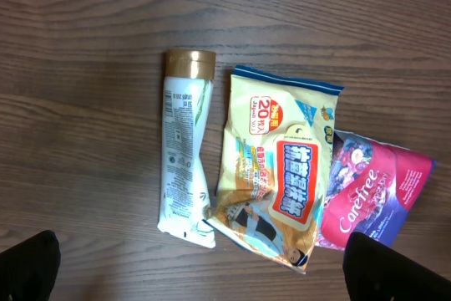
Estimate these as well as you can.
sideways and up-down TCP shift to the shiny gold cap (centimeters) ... left 0.6, then up 3.6
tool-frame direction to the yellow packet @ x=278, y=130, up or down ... down
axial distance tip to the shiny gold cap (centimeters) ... 18.4
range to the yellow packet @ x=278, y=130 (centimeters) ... 27.7
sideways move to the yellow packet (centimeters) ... right 8.3
